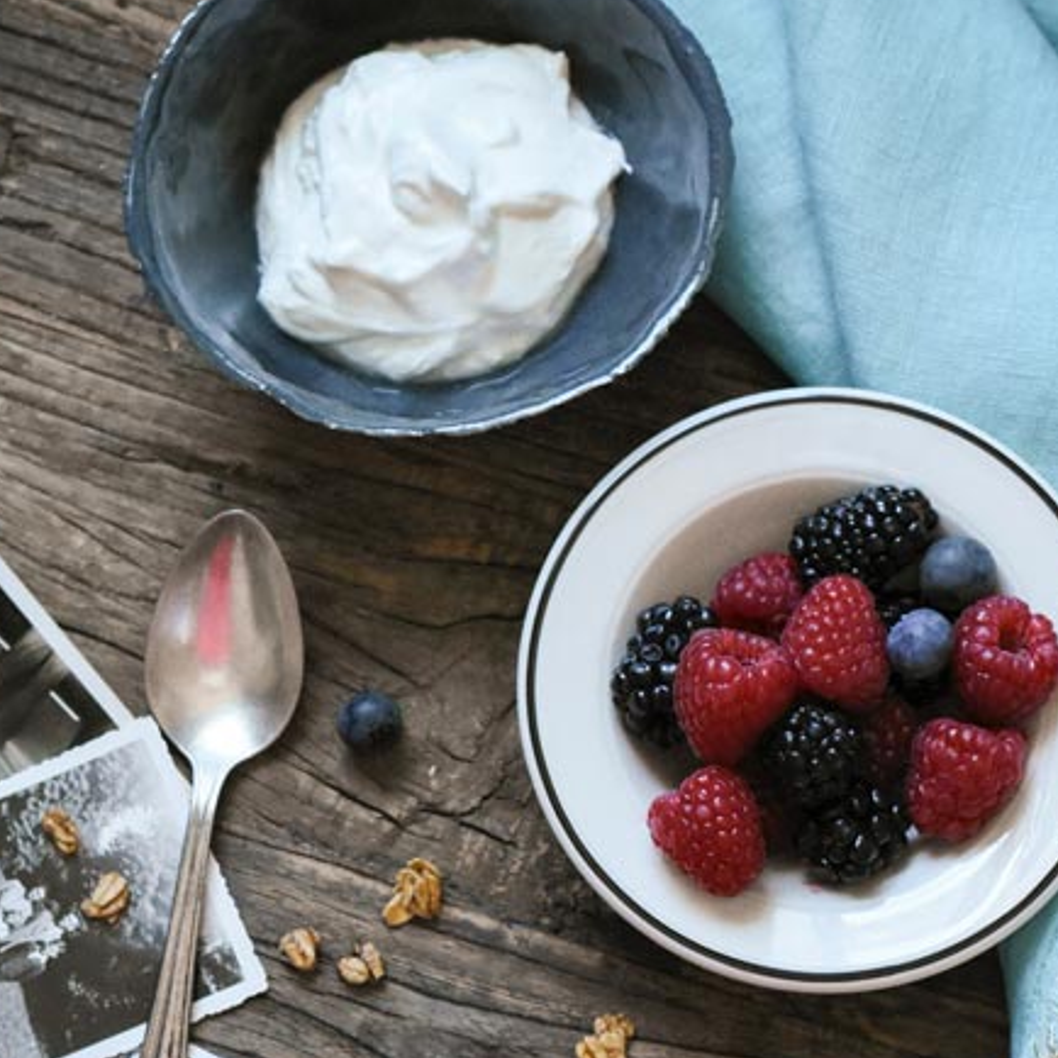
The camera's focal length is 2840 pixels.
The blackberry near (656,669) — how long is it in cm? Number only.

3.1

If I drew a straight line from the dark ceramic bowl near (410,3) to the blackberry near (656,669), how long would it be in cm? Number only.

16.1

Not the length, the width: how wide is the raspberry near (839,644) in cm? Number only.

1.9

